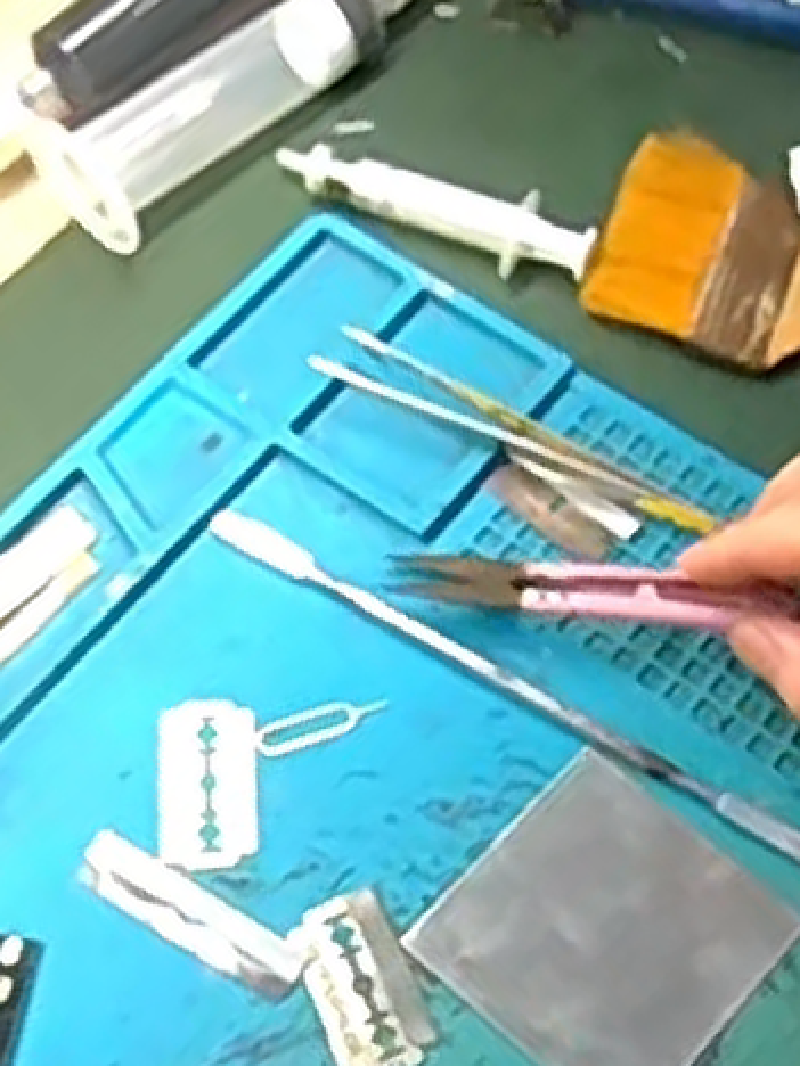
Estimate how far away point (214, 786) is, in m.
0.394
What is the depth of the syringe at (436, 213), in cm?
47.1
